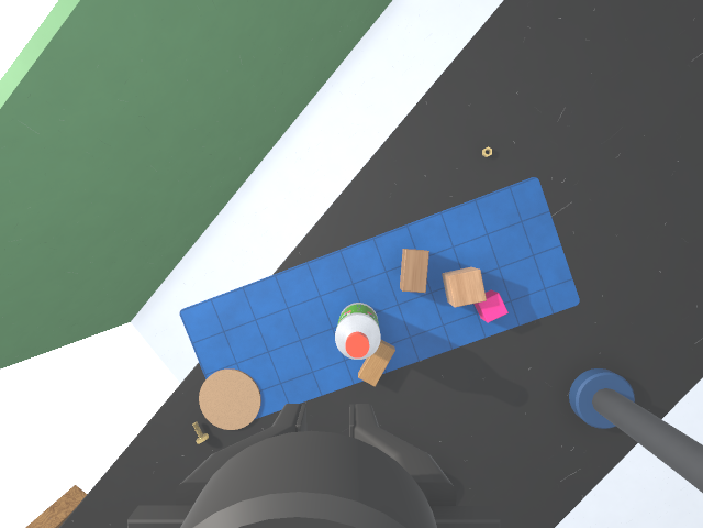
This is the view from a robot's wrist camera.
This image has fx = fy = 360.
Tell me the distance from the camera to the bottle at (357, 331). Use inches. 18.3 inches
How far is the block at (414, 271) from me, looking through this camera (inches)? 21.1 inches
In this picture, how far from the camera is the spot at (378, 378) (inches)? 22.3 inches
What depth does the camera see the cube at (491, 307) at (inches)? 21.3 inches
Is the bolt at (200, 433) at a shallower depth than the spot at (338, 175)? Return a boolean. True
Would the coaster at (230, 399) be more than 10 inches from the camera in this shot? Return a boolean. True
